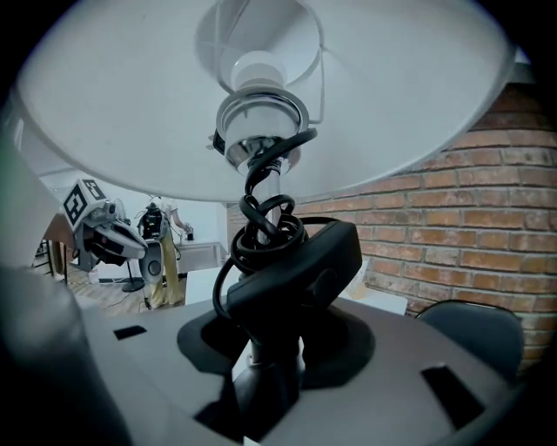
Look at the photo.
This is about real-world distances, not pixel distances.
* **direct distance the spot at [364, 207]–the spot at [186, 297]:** 746 mm.
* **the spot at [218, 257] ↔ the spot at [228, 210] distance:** 824 mm.
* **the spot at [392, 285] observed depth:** 359 mm.
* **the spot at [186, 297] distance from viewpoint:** 383 mm.
